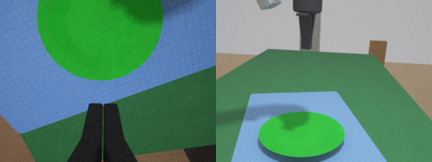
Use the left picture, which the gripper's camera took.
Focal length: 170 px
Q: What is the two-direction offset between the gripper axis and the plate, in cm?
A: It needs 0.8 centimeters left and 1.5 centimeters up.
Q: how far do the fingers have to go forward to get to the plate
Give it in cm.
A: The plate is 24.7 centimeters ahead.
